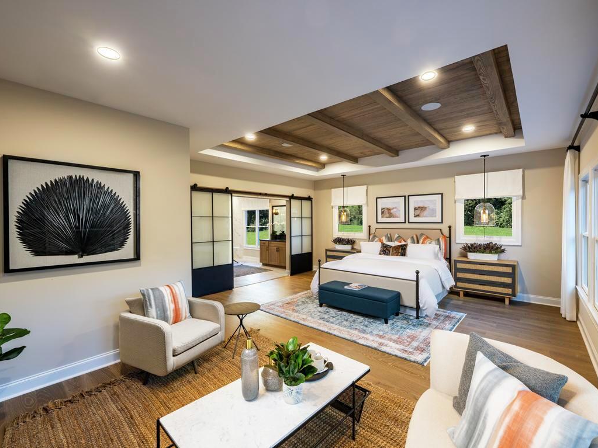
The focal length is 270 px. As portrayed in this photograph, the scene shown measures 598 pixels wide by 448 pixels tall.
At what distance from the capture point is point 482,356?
131cm

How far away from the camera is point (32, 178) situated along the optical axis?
2.48m

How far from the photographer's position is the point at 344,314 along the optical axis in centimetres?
421

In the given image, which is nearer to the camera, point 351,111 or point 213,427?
point 213,427

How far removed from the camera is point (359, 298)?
13.2ft

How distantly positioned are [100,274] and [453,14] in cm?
362

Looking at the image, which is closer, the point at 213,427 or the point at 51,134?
the point at 213,427

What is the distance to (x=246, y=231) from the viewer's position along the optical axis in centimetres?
1026

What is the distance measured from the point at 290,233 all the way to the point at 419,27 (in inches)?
234

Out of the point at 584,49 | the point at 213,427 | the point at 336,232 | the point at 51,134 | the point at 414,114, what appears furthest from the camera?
the point at 336,232

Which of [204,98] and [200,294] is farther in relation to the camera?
[200,294]

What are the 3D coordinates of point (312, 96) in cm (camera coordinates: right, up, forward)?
(13, 121, 259)

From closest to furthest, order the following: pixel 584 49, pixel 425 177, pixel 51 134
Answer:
1. pixel 584 49
2. pixel 51 134
3. pixel 425 177

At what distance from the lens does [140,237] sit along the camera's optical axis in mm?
3077

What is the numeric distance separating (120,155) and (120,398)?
7.55 ft

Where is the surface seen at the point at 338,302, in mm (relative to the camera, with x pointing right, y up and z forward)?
(625, -1240, 4285)

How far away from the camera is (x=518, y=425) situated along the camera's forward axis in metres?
0.98

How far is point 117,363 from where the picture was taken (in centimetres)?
294

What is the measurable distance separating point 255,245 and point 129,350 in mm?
7296

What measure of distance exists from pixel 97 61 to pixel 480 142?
5257 mm

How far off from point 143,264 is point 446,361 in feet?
10.1

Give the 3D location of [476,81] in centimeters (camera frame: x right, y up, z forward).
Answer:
(179, 144, 270)

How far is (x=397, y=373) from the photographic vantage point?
8.57 feet
